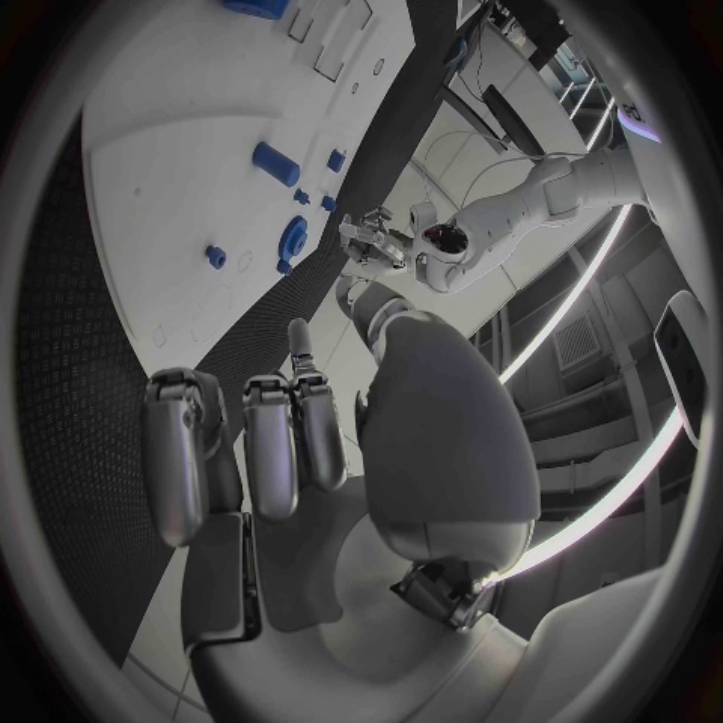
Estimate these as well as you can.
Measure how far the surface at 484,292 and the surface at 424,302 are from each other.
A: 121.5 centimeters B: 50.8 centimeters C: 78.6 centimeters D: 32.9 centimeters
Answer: B: 50.8 centimeters
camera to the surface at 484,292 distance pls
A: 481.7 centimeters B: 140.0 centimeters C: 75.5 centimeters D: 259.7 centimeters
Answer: B: 140.0 centimeters
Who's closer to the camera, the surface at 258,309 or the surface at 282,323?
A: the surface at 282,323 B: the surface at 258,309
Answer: B: the surface at 258,309
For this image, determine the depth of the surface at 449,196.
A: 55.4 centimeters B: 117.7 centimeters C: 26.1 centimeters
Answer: B: 117.7 centimeters
